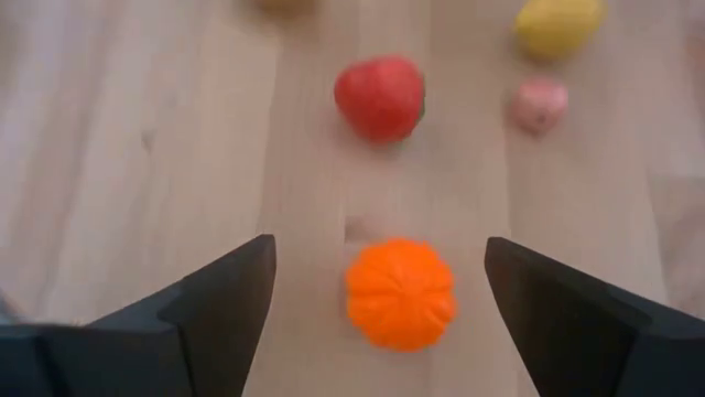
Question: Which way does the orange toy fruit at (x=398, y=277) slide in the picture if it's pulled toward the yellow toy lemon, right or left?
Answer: right

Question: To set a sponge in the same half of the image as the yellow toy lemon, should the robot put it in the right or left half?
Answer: right

